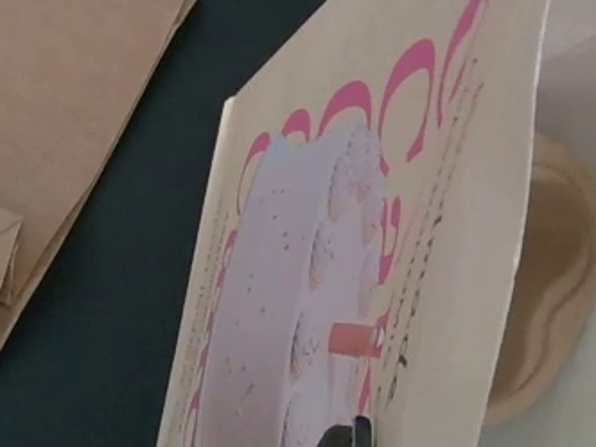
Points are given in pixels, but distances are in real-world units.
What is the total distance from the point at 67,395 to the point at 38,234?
106 mm

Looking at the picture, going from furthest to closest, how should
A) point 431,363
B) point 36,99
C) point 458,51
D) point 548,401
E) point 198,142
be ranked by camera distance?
point 36,99
point 198,142
point 548,401
point 458,51
point 431,363

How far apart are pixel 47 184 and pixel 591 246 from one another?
36.4 centimetres

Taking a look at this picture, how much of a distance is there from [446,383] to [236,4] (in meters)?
0.462

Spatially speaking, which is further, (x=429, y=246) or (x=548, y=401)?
(x=548, y=401)

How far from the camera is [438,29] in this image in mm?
113

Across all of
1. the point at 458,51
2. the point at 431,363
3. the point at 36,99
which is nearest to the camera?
the point at 431,363

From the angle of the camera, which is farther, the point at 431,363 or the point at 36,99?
the point at 36,99

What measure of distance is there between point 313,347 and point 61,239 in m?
0.370

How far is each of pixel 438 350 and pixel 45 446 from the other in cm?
39.1

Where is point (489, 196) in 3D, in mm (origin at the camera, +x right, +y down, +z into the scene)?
(23, -3, 81)

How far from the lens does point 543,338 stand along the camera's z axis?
23.5 cm

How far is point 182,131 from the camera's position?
47.4 centimetres

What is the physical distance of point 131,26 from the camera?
19.90 inches

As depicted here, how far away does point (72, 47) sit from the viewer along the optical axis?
512mm

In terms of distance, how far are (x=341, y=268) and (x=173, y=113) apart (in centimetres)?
37.3

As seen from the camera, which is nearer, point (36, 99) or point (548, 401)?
point (548, 401)

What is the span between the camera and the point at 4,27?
0.532 metres

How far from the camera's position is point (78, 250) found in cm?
46.5

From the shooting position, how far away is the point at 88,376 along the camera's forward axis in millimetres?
427

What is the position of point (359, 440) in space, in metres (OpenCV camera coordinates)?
(0.008, 0.026, 0.086)

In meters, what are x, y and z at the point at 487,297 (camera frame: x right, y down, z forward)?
(0.021, 0.008, 0.076)

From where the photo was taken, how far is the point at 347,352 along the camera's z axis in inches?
4.60
